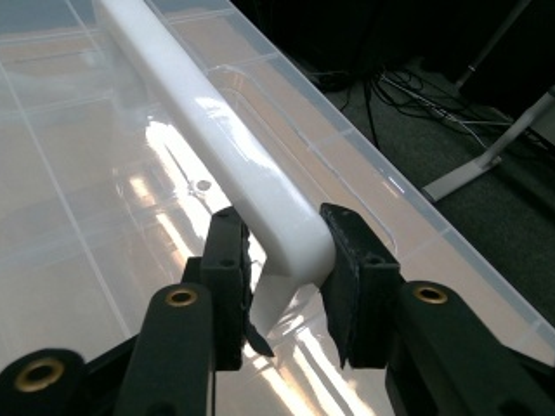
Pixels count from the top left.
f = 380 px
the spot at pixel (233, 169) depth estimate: 10 centimetres.
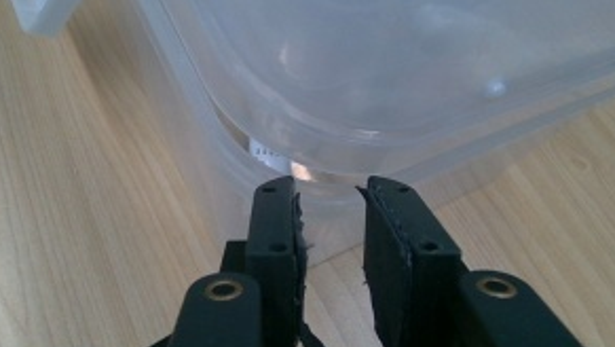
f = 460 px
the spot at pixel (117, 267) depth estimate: 19 centimetres.
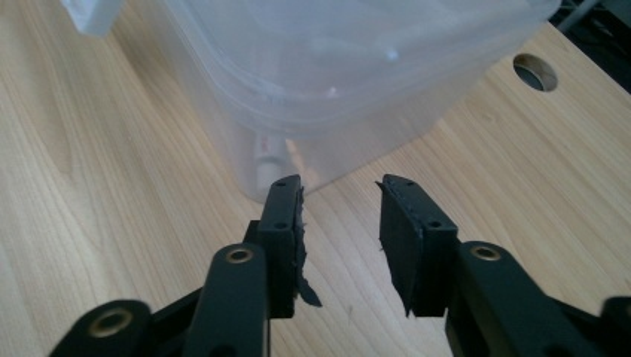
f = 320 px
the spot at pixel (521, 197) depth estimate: 25 centimetres.
